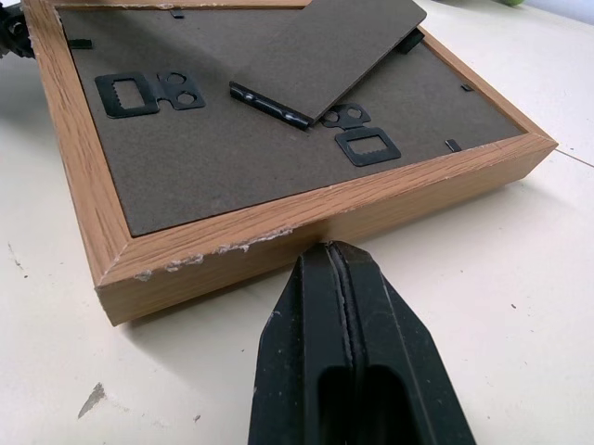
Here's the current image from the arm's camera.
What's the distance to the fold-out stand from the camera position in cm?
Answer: 14.8 cm
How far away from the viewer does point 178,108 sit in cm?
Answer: 11.4 cm
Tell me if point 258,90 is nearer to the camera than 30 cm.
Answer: yes
